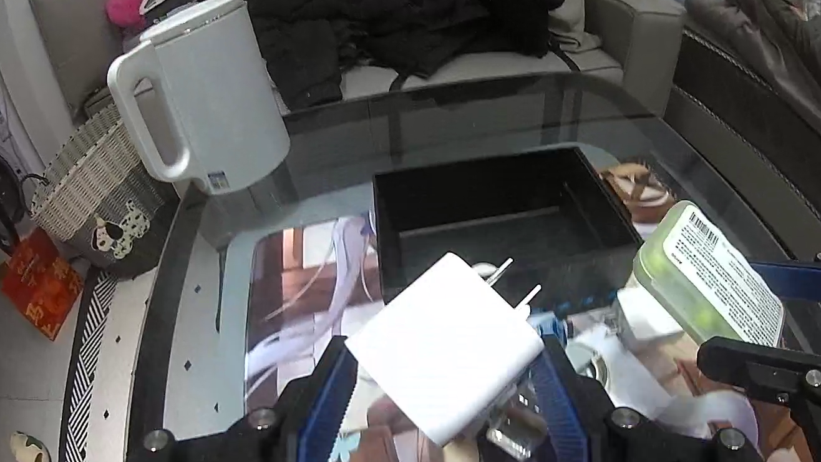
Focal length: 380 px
In this photo, which way must the white plug-in charger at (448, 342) travel vertically to reach the white electric kettle: up or down?
1. down
2. up

2

which way does the black storage box at (542, 210) need to move to get to the wicker basket at (116, 238)? left or right?
1. right
2. left

2

quick depth q: does the black storage box at (542, 210) need to go farther from the cam or closer to the cam to get to the wicker basket at (116, 238)?
1. farther
2. closer

1

Which way, right or left, should the white electric kettle be shifted to be centred horizontally in the image?
1. left
2. right

2

Is the white plug-in charger at a larger or smaller distance from the camera than the white electric kettle? Choose farther or closer.
1. closer
2. farther

1

Choose right or left: where is the white electric kettle relative to the white plug-in charger in the photo?
1. left
2. right

1

